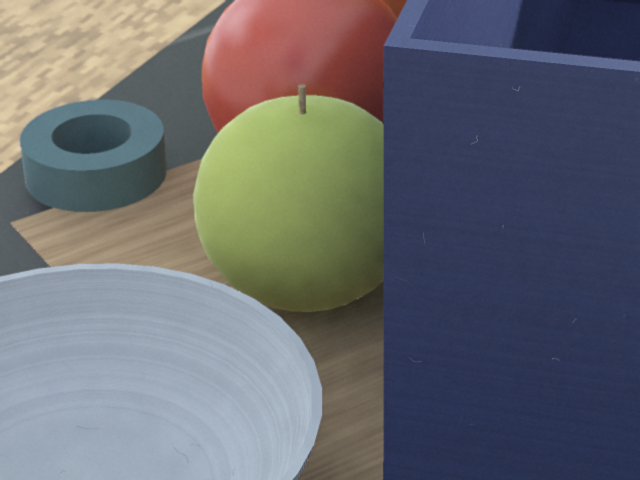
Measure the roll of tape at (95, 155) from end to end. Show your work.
True size ≈ 5.6 cm
Edges: (23, 164), (164, 147)
Apparent size = √((164 − 23)² + (164 − 147)²) = 142 px
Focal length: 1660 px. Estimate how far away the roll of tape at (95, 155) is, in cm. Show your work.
Distance = focal length × true size ÷ apparent size = 1660 × 5.6 ÷ 142 = 65.5 cm
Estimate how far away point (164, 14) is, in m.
2.992
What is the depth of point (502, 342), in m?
0.424
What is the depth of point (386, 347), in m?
0.435
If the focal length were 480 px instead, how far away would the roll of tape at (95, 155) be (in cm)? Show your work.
Distance = focal length × true size ÷ apparent size = 480 × 5.6 ÷ 142 = 18.9 cm
